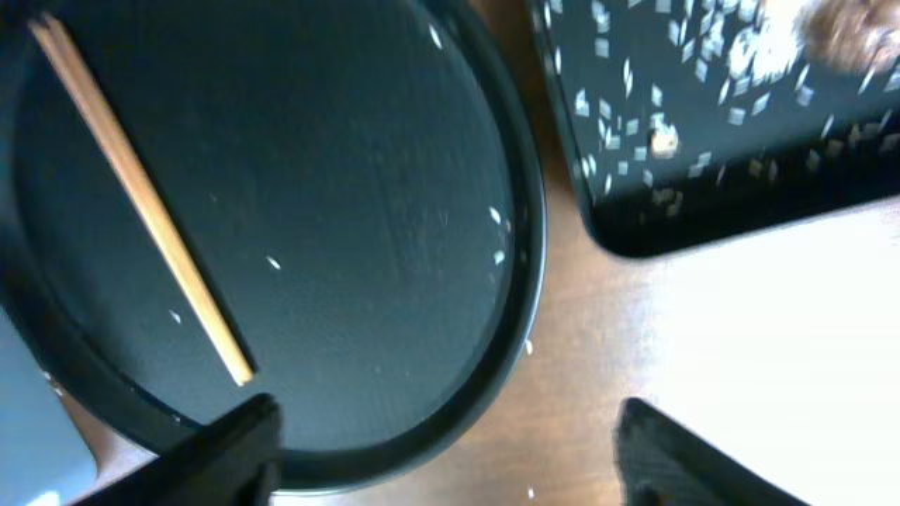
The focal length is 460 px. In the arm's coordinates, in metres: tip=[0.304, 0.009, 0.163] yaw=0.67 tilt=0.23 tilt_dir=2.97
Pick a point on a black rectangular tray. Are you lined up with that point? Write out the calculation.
Black rectangular tray: at (782, 167)
Spot straight below the gripper: (494, 239)
Gap right in the image ≈ 0.140 m
Gap up in the image ≈ 0.042 m
Image right, in the arm's axes = (cos(yaw), sin(yaw)) = (cos(0.67), sin(0.67)) = (0.784, 0.621)
Image up, in the arm's axes = (-sin(yaw), cos(yaw)) = (-0.621, 0.784)
Move = gap right · image right + gap up · image up = 0.140 · (0.784, 0.621) + 0.042 · (-0.621, 0.784) = (0.084, 0.120) m
Goal = tip + move = (0.304, 0.009) + (0.084, 0.120) = (0.388, 0.129) m
Length of the move = √(0.084² + 0.120²) = 0.146 m
Lined up (within 0.02 m)? 0.146 ≥ 0.02, so no
